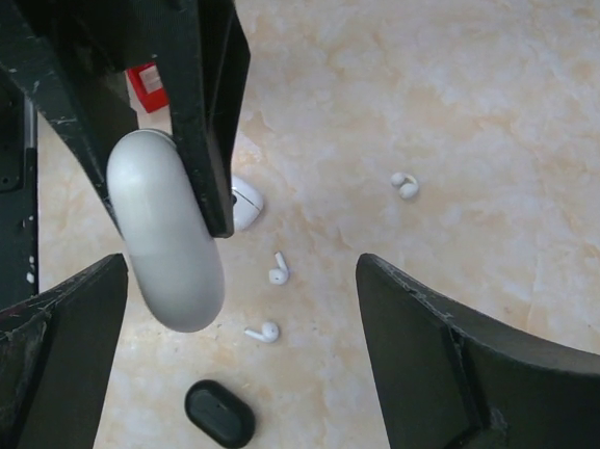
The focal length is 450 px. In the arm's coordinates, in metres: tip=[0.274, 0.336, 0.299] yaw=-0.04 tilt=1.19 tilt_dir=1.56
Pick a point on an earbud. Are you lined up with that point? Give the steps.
Earbud: pixel (267, 335)
Spot straight below the gripper: (267, 321)
Error right in the image ≈ -0.001 m
Error up in the image ≈ -0.012 m
Image right, in the arm's axes = (cos(yaw), sin(yaw)) = (cos(-0.04), sin(-0.04)) = (0.999, -0.040)
Image up, in the arm's axes = (-sin(yaw), cos(yaw)) = (0.040, 0.999)
Move = error right * image right + error up * image up = -0.001 * (0.999, -0.040) + (-0.012) * (0.040, 0.999) = (-0.001, -0.012) m
Target = tip + move = (0.274, 0.336) + (-0.001, -0.012) = (0.273, 0.324) m
Length of the move = sqrt((-0.001)^2 + (-0.012)^2) = 0.012 m
Lined up (within 0.02 m)? 0.012 < 0.02, so yes
